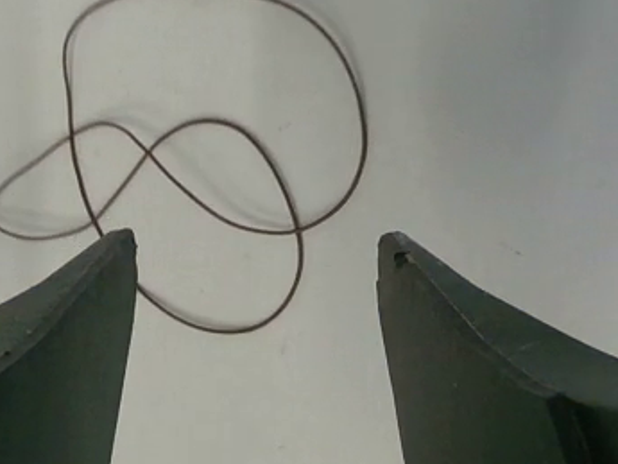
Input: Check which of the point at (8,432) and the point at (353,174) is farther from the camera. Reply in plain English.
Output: the point at (353,174)
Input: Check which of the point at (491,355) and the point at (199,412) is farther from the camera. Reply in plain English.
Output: the point at (199,412)
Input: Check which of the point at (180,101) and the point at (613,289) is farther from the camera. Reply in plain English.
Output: the point at (180,101)
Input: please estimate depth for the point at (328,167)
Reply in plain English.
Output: 0.293 m or so.
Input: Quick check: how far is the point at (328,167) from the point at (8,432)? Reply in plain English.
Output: Approximately 0.227 m.
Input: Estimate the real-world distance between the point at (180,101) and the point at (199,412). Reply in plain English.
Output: About 0.156 m.
